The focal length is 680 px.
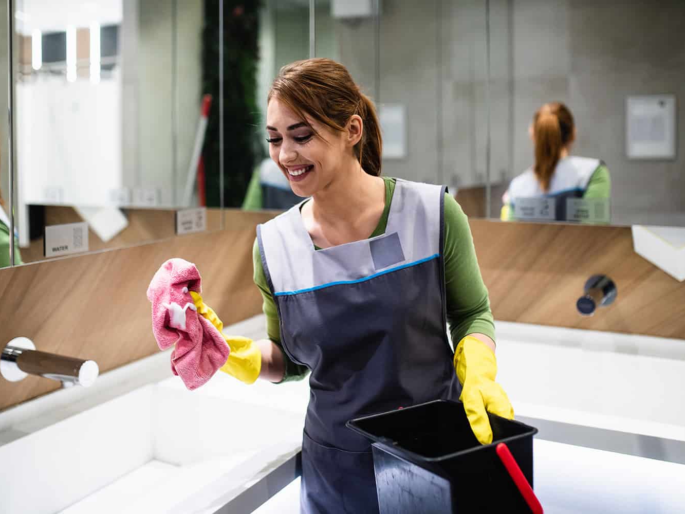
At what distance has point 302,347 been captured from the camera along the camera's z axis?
1051mm

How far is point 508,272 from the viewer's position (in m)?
1.71

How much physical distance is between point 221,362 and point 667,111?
3.67 feet

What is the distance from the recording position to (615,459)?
1.16 m

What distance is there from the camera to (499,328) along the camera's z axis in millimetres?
1715

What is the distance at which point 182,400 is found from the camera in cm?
140

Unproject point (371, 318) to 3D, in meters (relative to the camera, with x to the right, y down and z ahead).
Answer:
(0.04, 0.09, 1.00)

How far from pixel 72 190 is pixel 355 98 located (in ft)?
2.26

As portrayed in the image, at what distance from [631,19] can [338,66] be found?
841 millimetres

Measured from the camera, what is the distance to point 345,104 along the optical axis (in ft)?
3.33

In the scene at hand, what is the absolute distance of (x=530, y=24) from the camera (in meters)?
1.63

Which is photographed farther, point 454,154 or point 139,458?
point 454,154

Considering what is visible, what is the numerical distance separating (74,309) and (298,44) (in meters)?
1.09

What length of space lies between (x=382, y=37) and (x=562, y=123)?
0.57 m

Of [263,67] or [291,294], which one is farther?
[263,67]

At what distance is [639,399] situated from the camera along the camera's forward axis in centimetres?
149

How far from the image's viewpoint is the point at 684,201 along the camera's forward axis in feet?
4.87

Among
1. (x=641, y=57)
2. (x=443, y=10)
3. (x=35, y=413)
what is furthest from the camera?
(x=443, y=10)

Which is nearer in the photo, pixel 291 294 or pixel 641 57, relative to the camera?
pixel 291 294

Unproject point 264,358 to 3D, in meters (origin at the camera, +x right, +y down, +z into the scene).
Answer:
(-0.13, 0.17, 1.12)

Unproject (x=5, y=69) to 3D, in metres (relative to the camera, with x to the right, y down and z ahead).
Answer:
(-0.58, -0.33, 1.17)

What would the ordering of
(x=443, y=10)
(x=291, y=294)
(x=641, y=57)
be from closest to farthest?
(x=291, y=294), (x=641, y=57), (x=443, y=10)

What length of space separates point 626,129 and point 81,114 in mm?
1218
